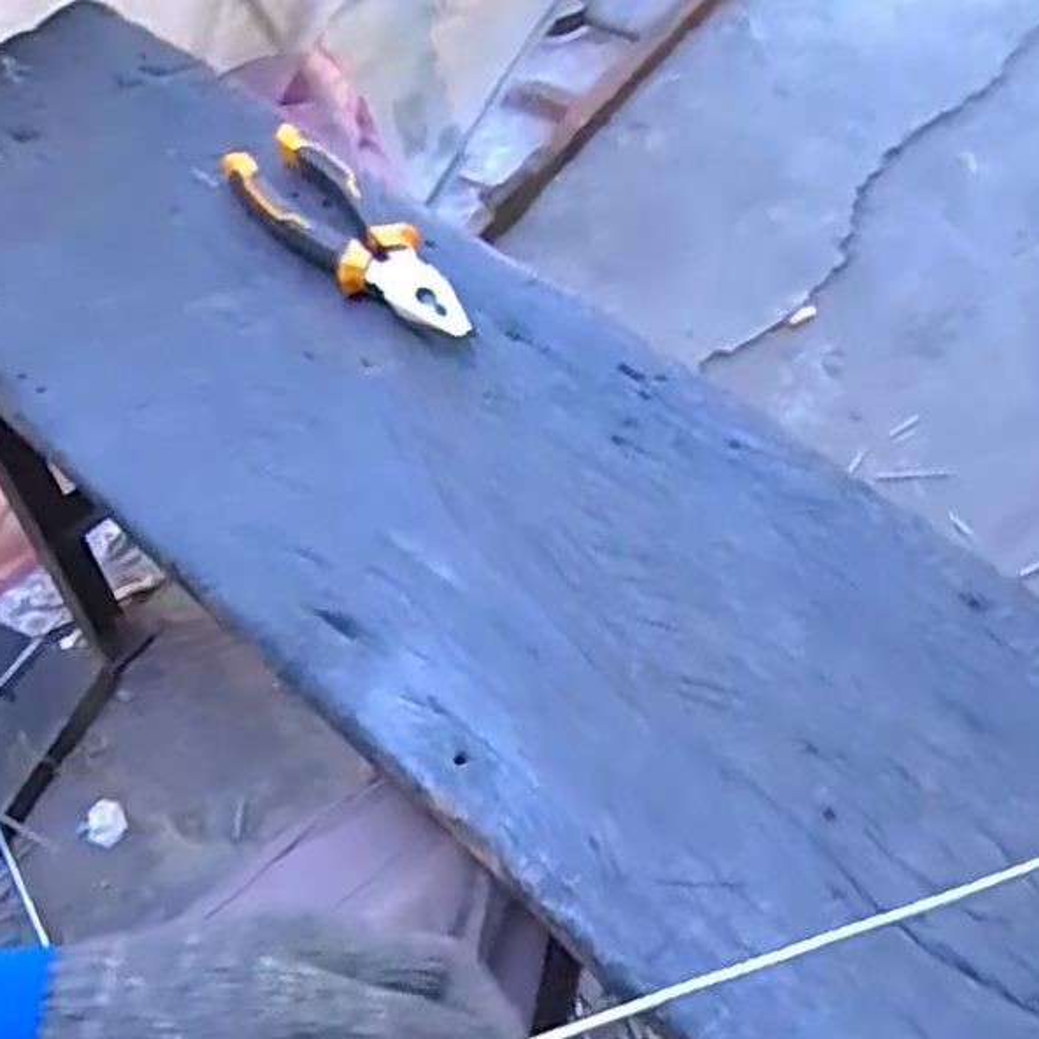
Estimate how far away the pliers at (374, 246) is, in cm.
59.6
